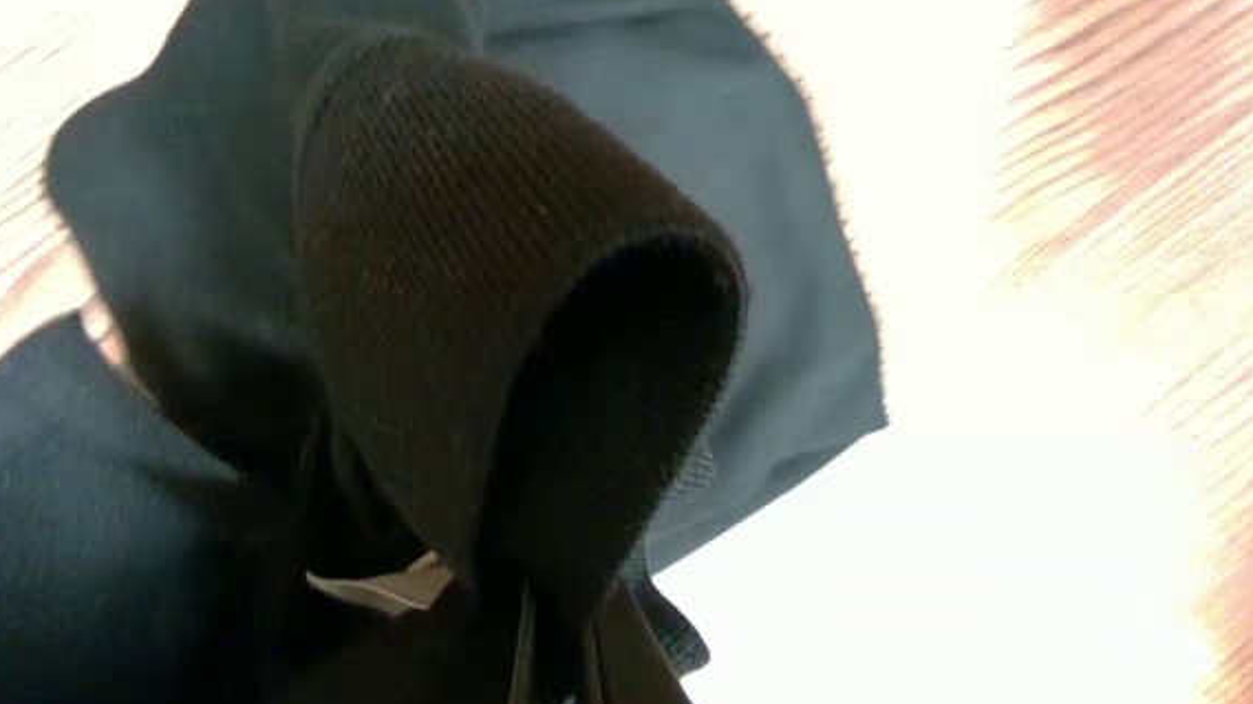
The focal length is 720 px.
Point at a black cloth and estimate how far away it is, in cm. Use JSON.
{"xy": [424, 281], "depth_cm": 8.6}
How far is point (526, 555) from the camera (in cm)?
9.2
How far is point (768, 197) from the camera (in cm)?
23.3
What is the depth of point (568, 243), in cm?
7.7
